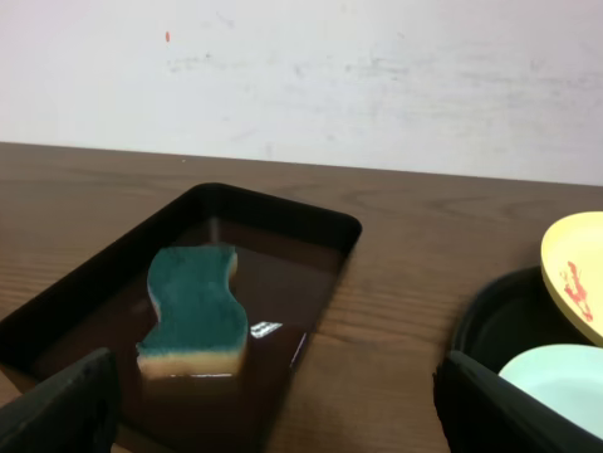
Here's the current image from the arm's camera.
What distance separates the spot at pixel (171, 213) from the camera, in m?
Somewhere near 0.397 metres.
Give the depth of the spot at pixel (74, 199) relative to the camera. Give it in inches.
18.8 inches or so.
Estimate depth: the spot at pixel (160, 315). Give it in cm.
28.9 centimetres, roughly.
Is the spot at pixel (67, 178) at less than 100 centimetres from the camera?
Yes
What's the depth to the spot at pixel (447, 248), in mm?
It's roughly 446 millimetres from the lens.
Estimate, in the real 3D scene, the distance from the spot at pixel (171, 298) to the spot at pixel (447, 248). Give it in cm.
Looks like 29.4 centimetres.
